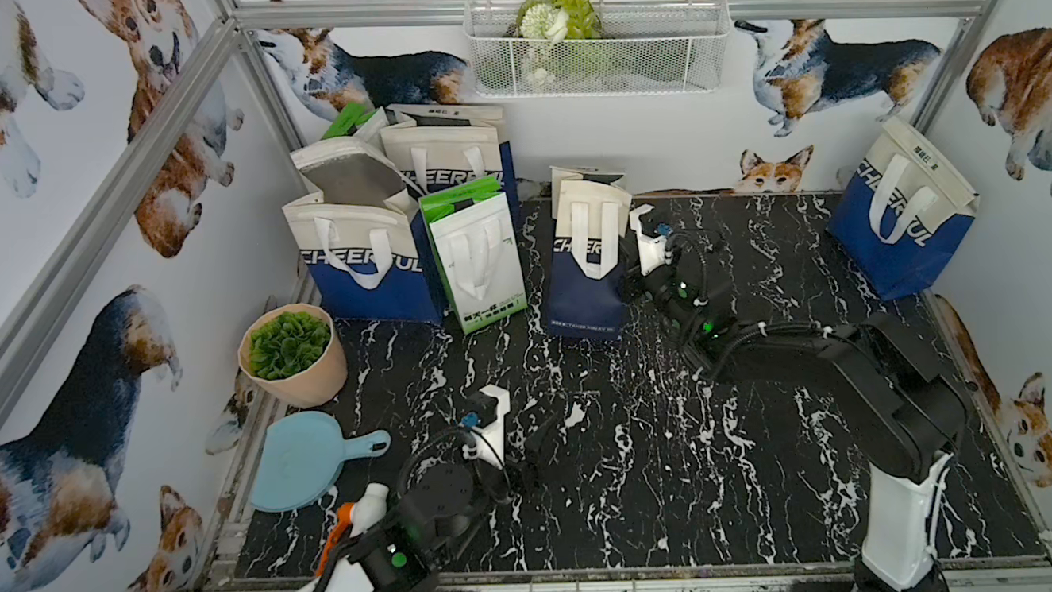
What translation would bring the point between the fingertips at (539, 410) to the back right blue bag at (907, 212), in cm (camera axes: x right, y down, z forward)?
59.3, -27.7, 18.5
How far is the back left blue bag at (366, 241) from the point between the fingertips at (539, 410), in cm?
35.9
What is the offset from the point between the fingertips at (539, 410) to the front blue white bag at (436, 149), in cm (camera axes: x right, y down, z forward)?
-18.7, -38.2, 19.7
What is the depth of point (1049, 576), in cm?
80.3
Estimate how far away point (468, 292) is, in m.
0.92
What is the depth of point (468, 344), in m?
1.02
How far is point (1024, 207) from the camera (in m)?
0.92
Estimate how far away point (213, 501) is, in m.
0.90
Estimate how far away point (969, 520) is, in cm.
83.6
